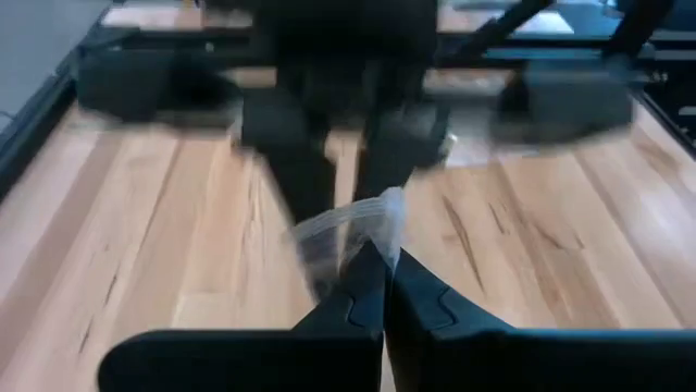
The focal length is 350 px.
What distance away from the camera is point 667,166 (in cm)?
39.0

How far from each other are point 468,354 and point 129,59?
135 millimetres

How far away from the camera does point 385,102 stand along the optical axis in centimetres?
12.7

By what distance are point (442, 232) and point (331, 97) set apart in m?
0.23

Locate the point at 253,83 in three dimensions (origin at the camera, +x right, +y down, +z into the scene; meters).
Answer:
(-0.035, -0.042, 0.127)

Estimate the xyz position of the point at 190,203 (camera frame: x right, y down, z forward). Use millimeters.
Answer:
(-152, 4, 335)

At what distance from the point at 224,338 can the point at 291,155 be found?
0.297ft

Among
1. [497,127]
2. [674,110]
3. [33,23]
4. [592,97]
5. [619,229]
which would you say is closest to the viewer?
[592,97]

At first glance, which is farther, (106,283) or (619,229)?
(619,229)

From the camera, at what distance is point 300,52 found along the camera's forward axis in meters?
0.12

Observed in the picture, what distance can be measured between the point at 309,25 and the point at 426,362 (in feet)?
0.34

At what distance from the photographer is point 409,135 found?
12.0cm

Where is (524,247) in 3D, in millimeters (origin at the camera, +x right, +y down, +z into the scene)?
(157, 44, 317)

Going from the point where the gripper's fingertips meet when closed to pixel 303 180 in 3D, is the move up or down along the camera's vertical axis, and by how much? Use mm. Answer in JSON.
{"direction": "up", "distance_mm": 26}

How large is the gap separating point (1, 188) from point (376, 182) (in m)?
0.40

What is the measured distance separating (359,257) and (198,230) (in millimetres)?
263

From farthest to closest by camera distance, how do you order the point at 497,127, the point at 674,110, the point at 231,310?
the point at 674,110, the point at 231,310, the point at 497,127

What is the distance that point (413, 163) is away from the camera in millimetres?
122

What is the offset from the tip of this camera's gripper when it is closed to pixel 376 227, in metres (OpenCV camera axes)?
(-0.002, -0.010, 0.006)

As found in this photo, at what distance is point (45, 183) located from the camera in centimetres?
34.2

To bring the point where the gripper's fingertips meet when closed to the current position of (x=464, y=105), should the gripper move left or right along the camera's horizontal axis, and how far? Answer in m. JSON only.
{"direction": "right", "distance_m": 0.031}

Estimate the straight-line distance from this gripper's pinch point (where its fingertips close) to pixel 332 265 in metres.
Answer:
0.02

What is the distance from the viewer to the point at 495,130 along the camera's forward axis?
0.13 metres

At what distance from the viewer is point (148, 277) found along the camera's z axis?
0.938ft

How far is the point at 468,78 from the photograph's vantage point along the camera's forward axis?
18.91 inches

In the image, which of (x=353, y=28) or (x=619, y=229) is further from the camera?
(x=619, y=229)

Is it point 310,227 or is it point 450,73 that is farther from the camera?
point 450,73
